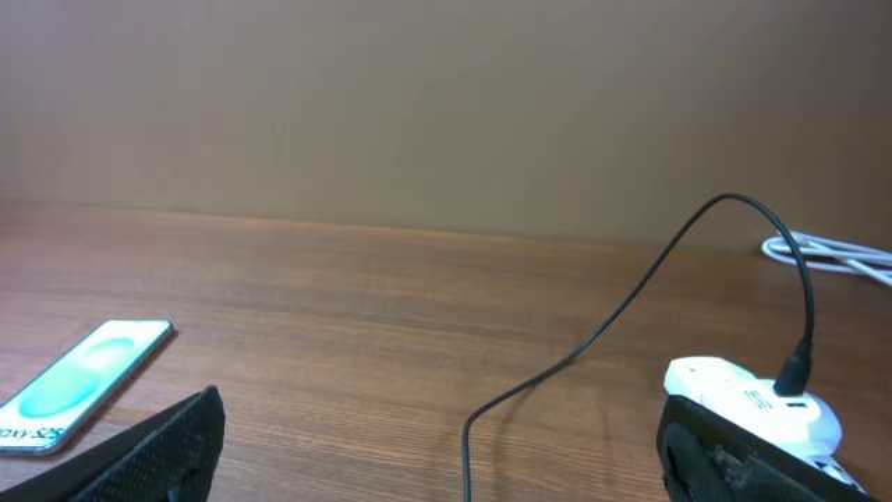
<question>How far do the arm's fingertips sit from the phone at (45,413)? Tell me briefly.</question>
<answer>About 37.1 centimetres straight-line.</answer>
